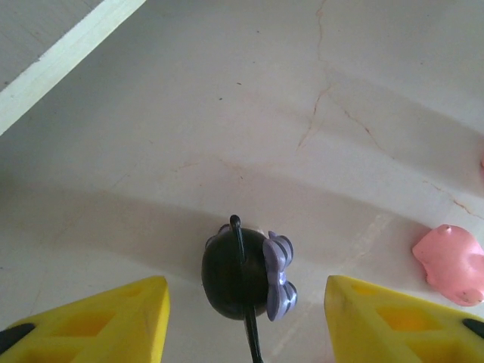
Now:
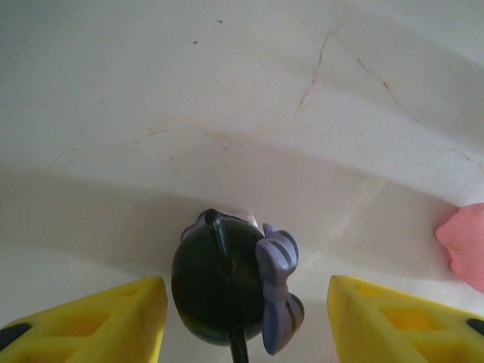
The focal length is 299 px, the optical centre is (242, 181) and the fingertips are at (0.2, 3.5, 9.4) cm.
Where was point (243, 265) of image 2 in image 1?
[253, 258]
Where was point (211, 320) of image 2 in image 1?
[230, 296]
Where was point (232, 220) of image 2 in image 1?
[246, 229]
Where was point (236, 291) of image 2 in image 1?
[249, 276]
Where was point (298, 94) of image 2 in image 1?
[298, 137]
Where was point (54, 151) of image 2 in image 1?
[114, 177]
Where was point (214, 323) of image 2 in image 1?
[233, 298]
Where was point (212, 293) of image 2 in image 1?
[232, 277]
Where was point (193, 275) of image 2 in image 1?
[217, 265]
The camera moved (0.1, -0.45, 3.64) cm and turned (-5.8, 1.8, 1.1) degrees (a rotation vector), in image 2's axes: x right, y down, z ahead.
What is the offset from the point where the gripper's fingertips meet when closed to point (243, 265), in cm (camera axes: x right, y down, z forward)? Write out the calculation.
In image 1: (253, 258)
Lens distortion: small
Corrected for the turn = (253, 258) rotated by (5.8, -1.8, -1.1) degrees = (245, 226)
Shift in y = 226 - 265 = -39 px
Pixels from centre = 226 - 181 = 45 px
Depth = (focal length * move down - pixels from centre * move ahead) / shift = (299 * (-0.45) - 45 * 3.64) / (-39) = (-134.55 - 163.8) / (-39) = -298.35 / (-39) = 7.7 cm
Right of the camera = (x - centre x) * depth / focal length = (243 - 242) * 7.7 / 299 = 0.0 cm
Down from the camera = (y - centre y) * depth / focal length = (265 - 181) * 7.7 / 299 = 2.2 cm
Offset = (right, down, depth) - fingertips = (0.0, 2.2, 7.7) - (0.2, 3.5, 9.4) = (-0.2, -1.3, -1.7) cm
Between the fingers? no
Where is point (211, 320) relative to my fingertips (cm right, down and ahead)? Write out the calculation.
In image 1: (230, 296)
Lens distortion: small
Corrected for the turn = (230, 296) rotated by (5.8, -1.8, -1.1) degrees = (223, 263)
Shift in y = 263 - 320 = -57 px
Pixels from centre = 263 - 181 = 82 px
Depth = (focal length * move down - pixels from centre * move ahead) / shift = (299 * (-0.45) - 82 * 3.64) / (-57) = (-134.55 - 298.48) / (-57) = -433.03 / (-57) = 7.6 cm
Right of the camera = (x - centre x) * depth / focal length = (211 - 242) * 7.6 / 299 = -0.8 cm
Down from the camera = (y - centre y) * depth / focal length = (320 - 181) * 7.6 / 299 = 3.5 cm
Offset = (right, down, depth) - fingertips = (-0.8, 3.5, 7.6) - (0.2, 3.5, 9.4) = (-1.0, 0.0, -1.8) cm
Between the fingers? yes
